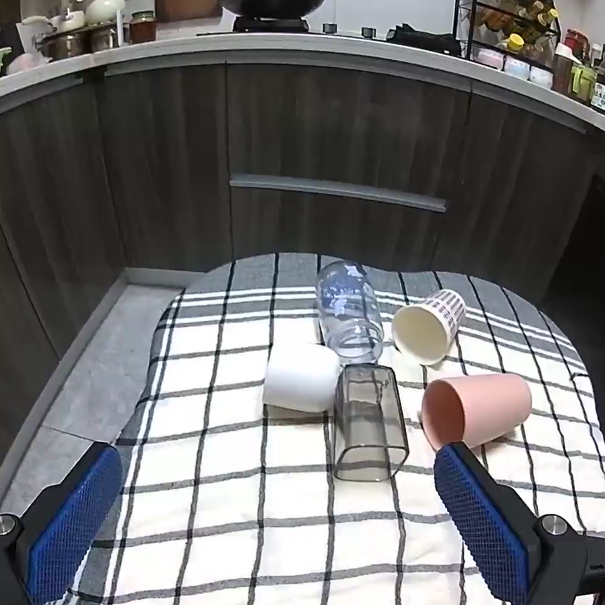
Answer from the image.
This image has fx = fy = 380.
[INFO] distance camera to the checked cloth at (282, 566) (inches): 10.4
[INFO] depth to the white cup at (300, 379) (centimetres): 33.6
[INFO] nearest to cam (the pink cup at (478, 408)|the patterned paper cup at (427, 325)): pink cup
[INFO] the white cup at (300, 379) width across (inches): 2.5
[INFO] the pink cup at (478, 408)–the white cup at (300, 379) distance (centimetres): 16.4
